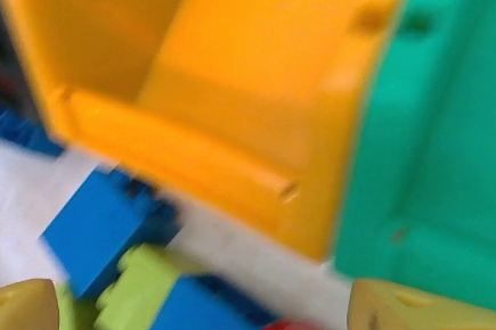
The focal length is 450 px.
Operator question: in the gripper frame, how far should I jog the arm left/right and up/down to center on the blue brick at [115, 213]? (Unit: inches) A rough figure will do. 1 left, 1 down
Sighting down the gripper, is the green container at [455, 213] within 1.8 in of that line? no
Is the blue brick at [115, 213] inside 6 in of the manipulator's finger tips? yes
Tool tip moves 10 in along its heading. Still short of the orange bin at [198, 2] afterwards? no
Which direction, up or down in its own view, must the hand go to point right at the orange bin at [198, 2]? up
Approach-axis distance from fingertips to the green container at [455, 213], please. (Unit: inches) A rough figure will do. 2
